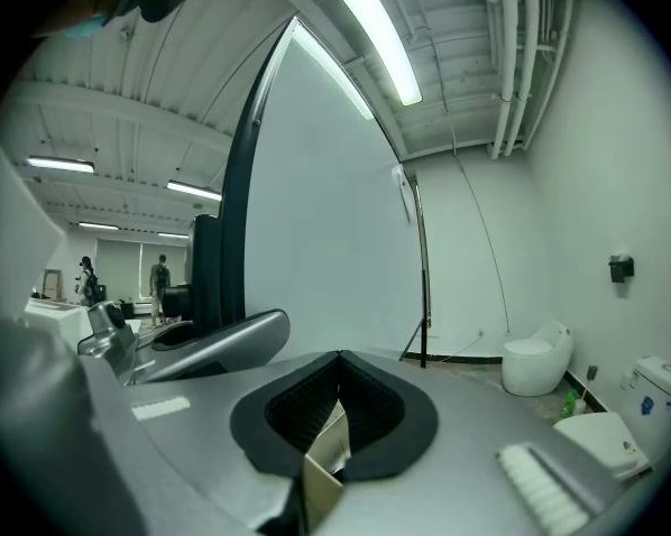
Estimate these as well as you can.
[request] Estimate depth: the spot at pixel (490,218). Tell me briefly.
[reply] 1.33 meters or so.
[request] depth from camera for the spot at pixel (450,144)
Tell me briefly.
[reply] Maybe 1.43 meters.
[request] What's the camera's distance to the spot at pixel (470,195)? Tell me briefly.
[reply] Its depth is about 1.46 meters.
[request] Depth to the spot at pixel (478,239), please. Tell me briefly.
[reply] I'd say 1.42 meters.
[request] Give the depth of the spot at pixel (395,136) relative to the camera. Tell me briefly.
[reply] 1.44 meters from the camera.
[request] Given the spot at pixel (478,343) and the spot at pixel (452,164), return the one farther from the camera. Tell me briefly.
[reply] I'd go with the spot at pixel (452,164).
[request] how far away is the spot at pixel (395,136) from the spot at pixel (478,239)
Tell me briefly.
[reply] About 1.38 meters.
